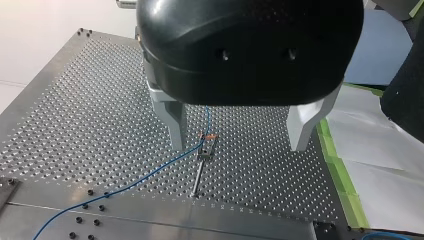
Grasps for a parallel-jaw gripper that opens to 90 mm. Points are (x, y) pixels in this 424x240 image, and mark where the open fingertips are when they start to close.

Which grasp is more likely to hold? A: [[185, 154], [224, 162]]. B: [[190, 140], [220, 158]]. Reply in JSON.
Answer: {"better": "B", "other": "misses"}

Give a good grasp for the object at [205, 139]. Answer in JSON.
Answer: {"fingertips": [[191, 138], [221, 159]]}

